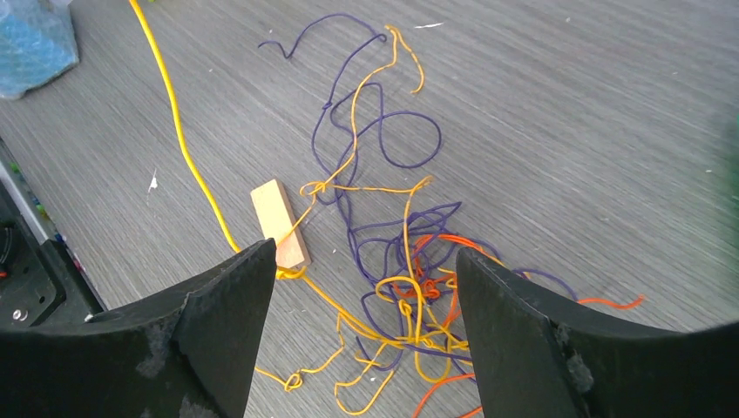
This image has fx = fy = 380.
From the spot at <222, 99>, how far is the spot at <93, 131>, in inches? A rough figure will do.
6 in

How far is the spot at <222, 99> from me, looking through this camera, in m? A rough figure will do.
0.37 m

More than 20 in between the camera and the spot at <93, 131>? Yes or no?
No

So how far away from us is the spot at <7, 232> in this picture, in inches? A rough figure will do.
14 in

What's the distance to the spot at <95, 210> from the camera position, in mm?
364 mm

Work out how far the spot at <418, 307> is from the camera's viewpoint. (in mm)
252 mm

